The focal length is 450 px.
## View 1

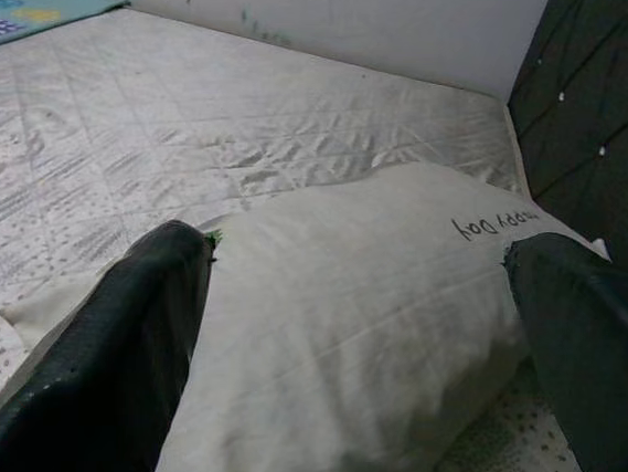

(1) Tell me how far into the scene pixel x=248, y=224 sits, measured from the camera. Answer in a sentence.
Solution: From where the picture was taken, pixel x=248, y=224 is about 46.1 centimeters away.
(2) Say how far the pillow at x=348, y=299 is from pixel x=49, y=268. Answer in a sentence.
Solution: The distance separating the pillow at x=348, y=299 and pixel x=49, y=268 is roughly 41.1 centimeters.
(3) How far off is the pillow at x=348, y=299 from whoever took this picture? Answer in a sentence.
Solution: The camera depth at the pillow at x=348, y=299 is 38.7 centimeters.
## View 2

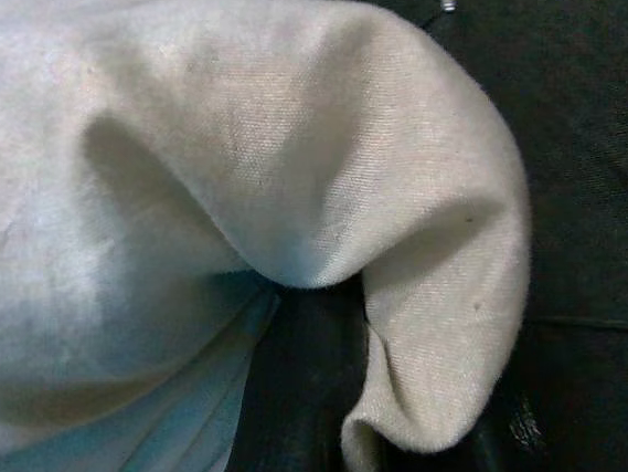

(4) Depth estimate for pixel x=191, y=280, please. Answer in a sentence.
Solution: Pixel x=191, y=280 has a depth from the camera of 6.7 centimeters.
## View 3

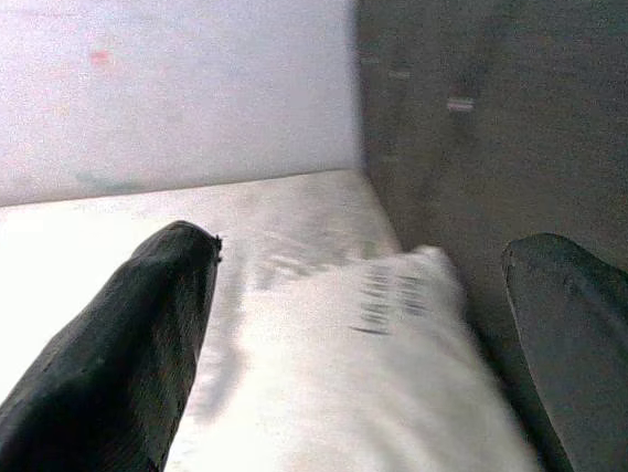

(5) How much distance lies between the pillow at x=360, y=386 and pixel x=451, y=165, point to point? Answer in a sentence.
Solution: The distance of the pillow at x=360, y=386 from pixel x=451, y=165 is about 29.6 centimeters.
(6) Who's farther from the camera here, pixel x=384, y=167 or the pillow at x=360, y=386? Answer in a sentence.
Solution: Of pixel x=384, y=167 and the pillow at x=360, y=386, the more remote from the camera is pixel x=384, y=167.
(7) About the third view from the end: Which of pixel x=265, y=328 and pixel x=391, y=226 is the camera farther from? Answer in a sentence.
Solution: Of pixel x=265, y=328 and pixel x=391, y=226, the more distant from the viewpoint is pixel x=391, y=226.
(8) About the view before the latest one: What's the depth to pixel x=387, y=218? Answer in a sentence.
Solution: The camera depth at pixel x=387, y=218 is 6.0 centimeters.
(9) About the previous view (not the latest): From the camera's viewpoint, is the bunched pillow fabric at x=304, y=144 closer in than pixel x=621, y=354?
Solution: Yes.
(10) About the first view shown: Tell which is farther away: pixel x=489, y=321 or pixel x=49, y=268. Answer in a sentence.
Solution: Between pixel x=489, y=321 and pixel x=49, y=268, the object deeper in the scene is pixel x=49, y=268.
